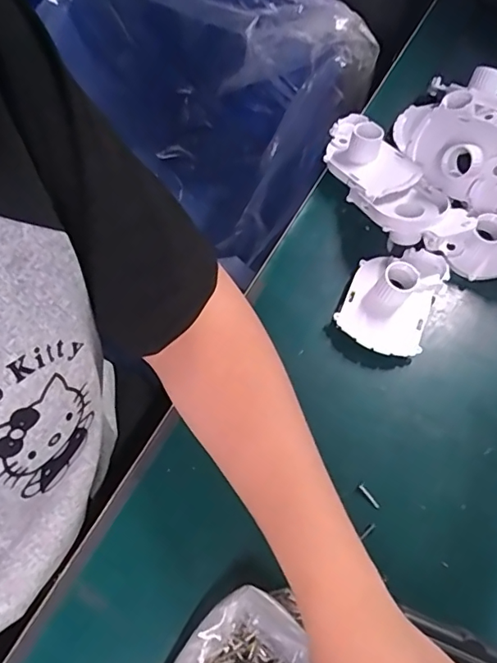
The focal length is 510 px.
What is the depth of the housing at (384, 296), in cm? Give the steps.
Edges: (422, 248), (383, 355)
Physical size ≈ 9.2 cm
Apparent size = √((422 - 383)² + (355 - 248)²) = 114 px
Distance = focal length × physical size / apparent size = 510 × 9.2 / 114 = 41.2 cm
